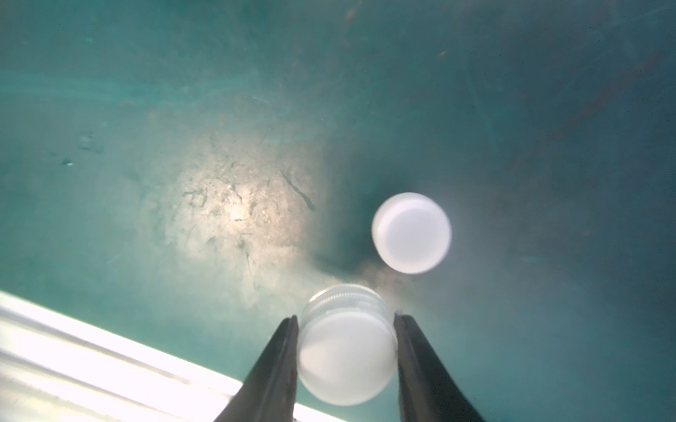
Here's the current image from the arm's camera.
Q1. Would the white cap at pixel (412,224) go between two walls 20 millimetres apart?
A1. No

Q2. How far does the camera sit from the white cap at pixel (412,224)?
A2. Approximately 0.123 metres

